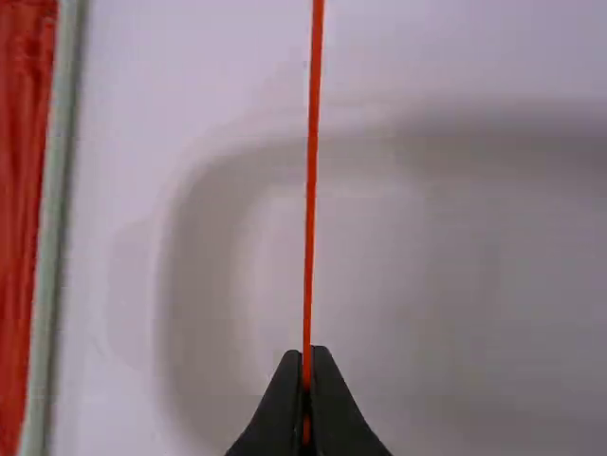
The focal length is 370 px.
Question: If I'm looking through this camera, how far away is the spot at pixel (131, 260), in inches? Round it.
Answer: 8

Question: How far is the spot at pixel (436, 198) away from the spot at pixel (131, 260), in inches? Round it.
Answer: 6

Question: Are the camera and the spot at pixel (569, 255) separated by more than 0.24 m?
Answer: No.

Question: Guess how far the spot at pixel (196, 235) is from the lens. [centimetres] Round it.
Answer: 19

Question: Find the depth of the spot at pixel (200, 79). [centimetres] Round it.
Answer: 19

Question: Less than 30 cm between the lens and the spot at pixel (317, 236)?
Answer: Yes.

